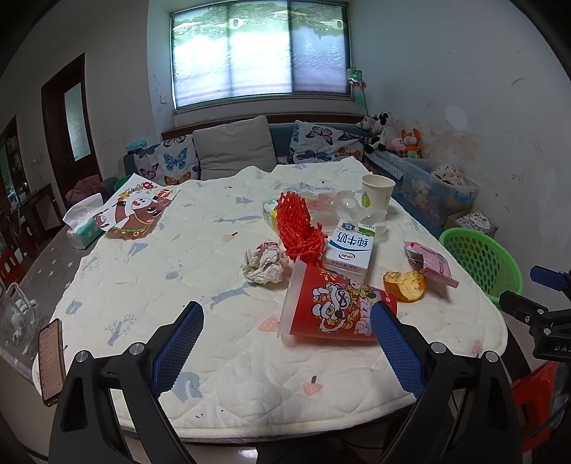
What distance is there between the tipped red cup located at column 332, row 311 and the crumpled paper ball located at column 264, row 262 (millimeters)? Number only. 121
